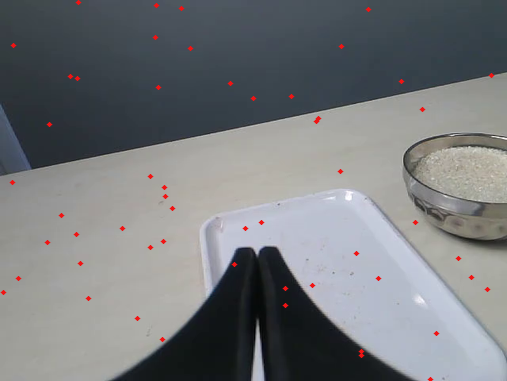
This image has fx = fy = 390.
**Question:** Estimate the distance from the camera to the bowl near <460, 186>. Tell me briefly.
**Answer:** 42.8 centimeters from the camera.

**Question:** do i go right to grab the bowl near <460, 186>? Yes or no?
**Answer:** yes

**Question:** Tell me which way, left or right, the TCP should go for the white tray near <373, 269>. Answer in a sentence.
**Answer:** The answer is right.

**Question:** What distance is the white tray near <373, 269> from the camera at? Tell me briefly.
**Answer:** 37.6 centimeters, roughly.

